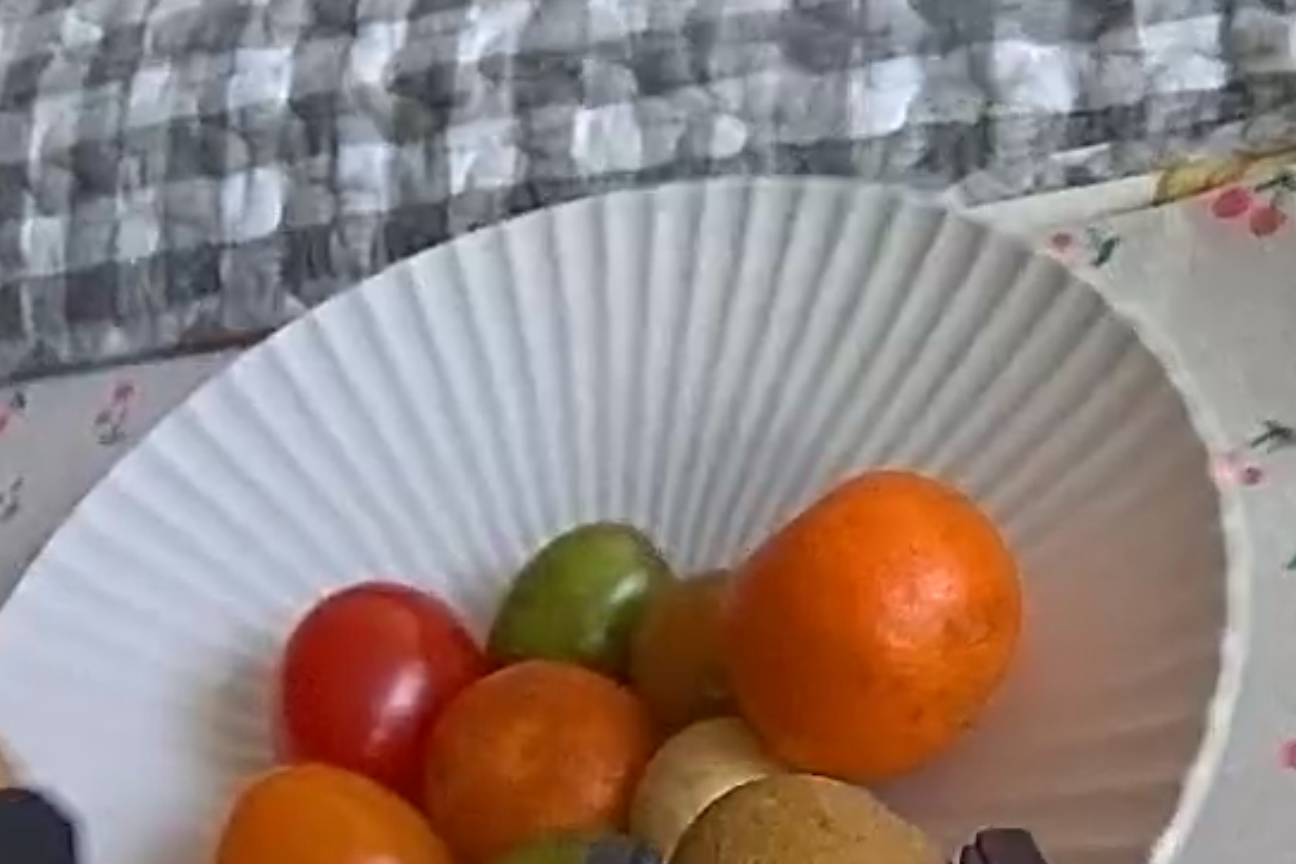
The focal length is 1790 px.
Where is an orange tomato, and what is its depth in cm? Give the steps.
Location: (884, 605)
Edges: (755, 728), (993, 529)
Size in the image = √((993 - 755)² + (728 - 529)²) = 310 px
Actual size ≈ 4.2 cm
Distance = focal length × actual size / size in the image = 1790 × 4.2 / 310 = 24.3 cm
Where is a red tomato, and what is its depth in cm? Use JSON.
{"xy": [380, 657], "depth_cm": 27.3}
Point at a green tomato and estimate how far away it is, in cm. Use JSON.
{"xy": [578, 605], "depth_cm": 28.2}
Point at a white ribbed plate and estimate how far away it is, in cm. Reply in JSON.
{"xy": [698, 356], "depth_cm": 32.1}
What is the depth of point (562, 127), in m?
0.383
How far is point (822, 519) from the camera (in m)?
0.241
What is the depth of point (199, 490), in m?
0.323
